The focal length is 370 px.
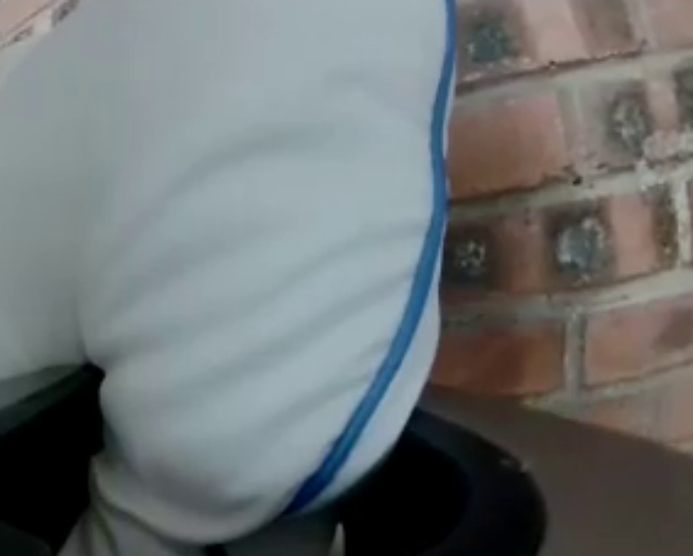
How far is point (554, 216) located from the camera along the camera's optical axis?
0.212 m

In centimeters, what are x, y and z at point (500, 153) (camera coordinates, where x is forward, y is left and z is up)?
(20.6, -8.9, 6.5)

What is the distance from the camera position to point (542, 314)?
227 millimetres

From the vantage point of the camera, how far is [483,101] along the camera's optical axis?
200 mm

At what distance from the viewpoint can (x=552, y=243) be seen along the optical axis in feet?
0.709

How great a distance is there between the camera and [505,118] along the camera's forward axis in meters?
0.201

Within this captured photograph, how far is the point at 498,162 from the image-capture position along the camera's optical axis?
208 millimetres

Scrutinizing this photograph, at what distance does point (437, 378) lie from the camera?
24.6 cm

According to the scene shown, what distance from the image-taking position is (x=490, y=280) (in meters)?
0.226

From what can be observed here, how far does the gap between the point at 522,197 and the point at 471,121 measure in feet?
0.166

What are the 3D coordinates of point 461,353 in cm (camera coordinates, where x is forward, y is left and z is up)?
(24.0, -7.0, -4.6)

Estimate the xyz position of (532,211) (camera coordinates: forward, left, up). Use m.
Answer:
(0.213, -0.106, 0.033)

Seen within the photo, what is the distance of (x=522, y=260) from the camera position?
22.1 centimetres
